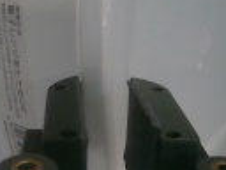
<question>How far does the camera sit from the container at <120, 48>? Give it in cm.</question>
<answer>11.4 centimeters.</answer>
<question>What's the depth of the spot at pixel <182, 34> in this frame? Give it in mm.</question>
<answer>164 millimeters.</answer>
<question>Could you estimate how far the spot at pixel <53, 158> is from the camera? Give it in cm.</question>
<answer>8.2 centimeters.</answer>
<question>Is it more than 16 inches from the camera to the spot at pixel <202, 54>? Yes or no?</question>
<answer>No.</answer>
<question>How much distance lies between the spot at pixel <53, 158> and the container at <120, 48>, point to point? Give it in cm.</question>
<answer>4.4 centimeters.</answer>
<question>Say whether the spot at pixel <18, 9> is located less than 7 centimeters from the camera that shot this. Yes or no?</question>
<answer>No.</answer>
